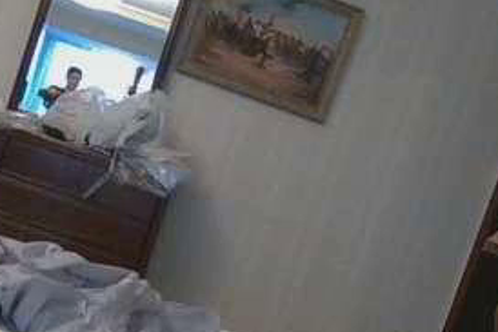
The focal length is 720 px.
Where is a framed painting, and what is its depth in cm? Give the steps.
Pixel: (273, 39)
Edges: (200, 14), (342, 65)
Size in the image = sqrt((342 - 200)**2 + (65 - 14)**2) = 151 px
True size ~ 77.2 cm
Distance from the camera = focal length * true size / size in the image = 720 * 77.2 / 151 = 368.1 cm
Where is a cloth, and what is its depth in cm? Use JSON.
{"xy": [95, 311], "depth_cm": 124.1}
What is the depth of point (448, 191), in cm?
374.1
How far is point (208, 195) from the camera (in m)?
3.722
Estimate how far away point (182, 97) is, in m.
3.673
